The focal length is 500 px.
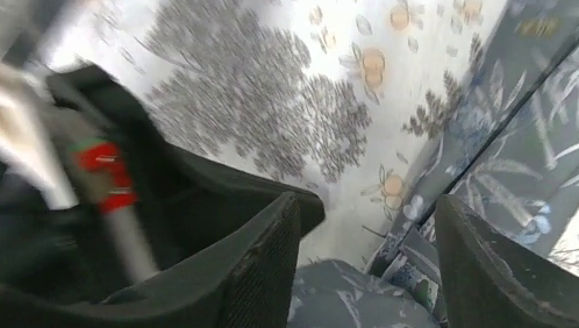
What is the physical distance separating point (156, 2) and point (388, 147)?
0.146 meters

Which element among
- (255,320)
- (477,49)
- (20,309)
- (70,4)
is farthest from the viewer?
(477,49)

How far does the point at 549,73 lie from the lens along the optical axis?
19.9 centimetres

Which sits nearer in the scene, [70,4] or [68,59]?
[70,4]

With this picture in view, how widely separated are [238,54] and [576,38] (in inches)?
6.31

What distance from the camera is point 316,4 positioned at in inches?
9.64

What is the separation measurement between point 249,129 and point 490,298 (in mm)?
193

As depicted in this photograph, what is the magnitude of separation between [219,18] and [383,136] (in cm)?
10.5

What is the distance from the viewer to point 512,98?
0.206m

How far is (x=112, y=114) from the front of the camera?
0.484 feet

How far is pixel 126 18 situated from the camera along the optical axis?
0.930 ft

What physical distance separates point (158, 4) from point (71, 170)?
167 mm

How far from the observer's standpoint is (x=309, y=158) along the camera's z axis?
0.252 meters

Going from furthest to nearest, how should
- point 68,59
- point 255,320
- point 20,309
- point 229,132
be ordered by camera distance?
1. point 68,59
2. point 229,132
3. point 255,320
4. point 20,309

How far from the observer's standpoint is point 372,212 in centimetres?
24.2

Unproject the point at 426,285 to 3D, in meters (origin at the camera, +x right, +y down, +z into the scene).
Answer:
(0.062, 0.055, 0.222)

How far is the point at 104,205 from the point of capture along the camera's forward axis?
0.141 m

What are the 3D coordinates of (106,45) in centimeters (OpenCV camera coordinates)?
(-9.8, -6.5, 28.9)

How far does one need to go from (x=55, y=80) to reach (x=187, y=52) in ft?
0.373

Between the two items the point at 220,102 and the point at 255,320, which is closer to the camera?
the point at 255,320

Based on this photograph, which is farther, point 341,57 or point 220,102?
point 220,102

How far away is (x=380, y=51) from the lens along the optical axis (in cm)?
23.5

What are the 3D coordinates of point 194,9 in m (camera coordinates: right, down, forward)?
(-0.048, -0.080, 0.269)
